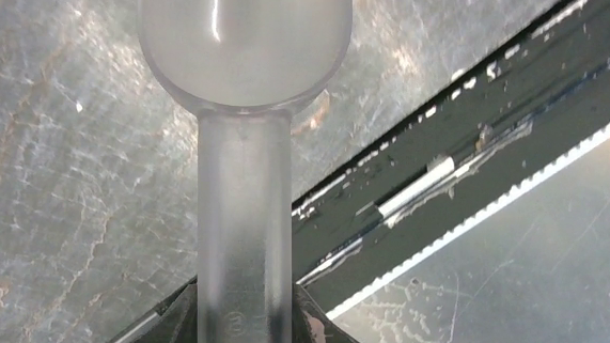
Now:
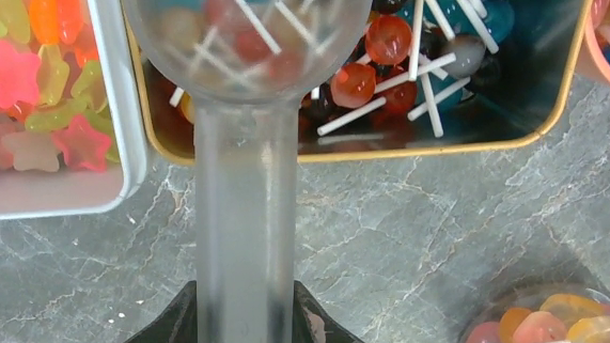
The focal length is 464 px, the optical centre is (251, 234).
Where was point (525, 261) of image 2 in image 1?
out of view
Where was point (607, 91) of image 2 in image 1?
out of view
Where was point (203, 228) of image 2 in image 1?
moved
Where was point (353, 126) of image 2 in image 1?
out of view
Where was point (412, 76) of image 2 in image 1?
out of view
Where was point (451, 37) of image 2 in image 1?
out of view
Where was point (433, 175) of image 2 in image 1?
out of view
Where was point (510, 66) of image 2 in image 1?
out of view
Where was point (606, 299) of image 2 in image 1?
out of view
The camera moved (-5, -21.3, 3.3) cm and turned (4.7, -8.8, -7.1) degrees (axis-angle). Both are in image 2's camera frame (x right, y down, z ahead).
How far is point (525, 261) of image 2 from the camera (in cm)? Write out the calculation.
Match in image 1: out of view, so can't triangulate
Depth by eye ~ 20.7 cm
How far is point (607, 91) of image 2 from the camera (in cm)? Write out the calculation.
Match in image 1: out of view, so can't triangulate
Depth by eye ~ 16.9 cm
